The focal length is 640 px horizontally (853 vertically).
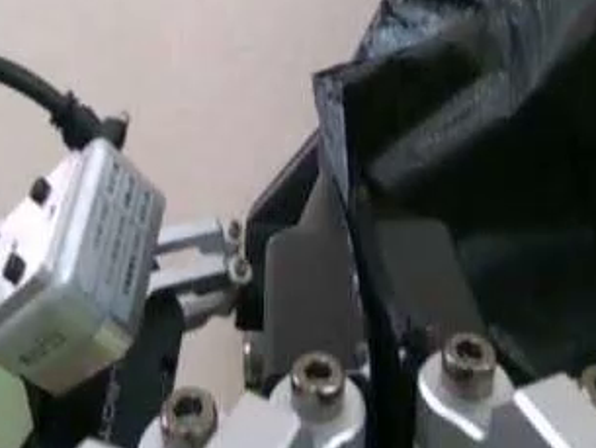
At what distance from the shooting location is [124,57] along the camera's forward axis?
1.381 feet

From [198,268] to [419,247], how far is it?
150mm

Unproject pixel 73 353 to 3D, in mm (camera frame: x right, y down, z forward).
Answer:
(-62, 27, 173)

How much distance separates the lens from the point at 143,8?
411mm

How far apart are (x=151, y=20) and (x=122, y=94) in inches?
1.74

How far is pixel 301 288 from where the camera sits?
107mm

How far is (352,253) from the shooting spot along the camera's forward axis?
11.5cm

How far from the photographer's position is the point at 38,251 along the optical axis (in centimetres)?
16.0

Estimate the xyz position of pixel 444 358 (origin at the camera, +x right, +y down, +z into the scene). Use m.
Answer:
(0.019, 0.013, 0.084)

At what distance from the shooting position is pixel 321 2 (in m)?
0.37

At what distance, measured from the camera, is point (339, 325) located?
0.10 m

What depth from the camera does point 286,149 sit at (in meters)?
0.39

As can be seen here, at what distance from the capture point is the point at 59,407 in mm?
199

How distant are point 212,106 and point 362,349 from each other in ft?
1.07

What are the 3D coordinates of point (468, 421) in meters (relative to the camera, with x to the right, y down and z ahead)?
(0.021, 0.018, 0.080)

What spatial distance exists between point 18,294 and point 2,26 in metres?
0.34

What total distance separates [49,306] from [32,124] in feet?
1.09
